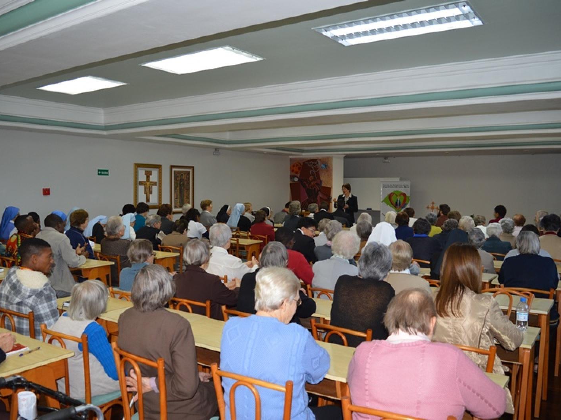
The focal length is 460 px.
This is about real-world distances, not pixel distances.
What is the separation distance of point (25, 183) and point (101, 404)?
688 cm

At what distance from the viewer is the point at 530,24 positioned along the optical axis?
3.67 m

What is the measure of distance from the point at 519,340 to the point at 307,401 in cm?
125

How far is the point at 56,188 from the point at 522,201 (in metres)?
12.5

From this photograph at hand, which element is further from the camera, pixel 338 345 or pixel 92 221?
pixel 92 221

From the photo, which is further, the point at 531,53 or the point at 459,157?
the point at 459,157

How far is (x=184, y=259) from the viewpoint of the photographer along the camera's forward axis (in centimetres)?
345

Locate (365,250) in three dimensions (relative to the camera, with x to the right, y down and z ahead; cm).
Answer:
(54, 26, 296)

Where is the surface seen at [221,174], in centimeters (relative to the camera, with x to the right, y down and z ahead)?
(-160, -95, 1251)

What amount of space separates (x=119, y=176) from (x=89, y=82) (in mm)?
4126

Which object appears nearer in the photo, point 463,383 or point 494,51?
point 463,383

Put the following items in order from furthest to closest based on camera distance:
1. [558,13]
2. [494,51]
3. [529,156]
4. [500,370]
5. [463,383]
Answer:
[529,156], [494,51], [558,13], [500,370], [463,383]

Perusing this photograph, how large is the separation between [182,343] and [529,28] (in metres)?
3.61

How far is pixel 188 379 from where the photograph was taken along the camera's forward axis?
2.09m

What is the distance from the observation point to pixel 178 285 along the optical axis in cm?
339

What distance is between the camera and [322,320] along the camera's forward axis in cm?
321

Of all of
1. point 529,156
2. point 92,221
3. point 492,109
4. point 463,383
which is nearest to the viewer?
point 463,383

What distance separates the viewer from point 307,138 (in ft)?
34.1

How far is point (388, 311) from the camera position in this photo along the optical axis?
1.85m

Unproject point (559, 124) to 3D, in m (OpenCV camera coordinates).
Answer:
(4.26, -1.32, 7.15)

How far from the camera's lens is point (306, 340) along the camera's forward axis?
6.19 feet

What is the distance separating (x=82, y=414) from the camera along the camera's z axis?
5.42 ft

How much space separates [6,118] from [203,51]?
4.24 m
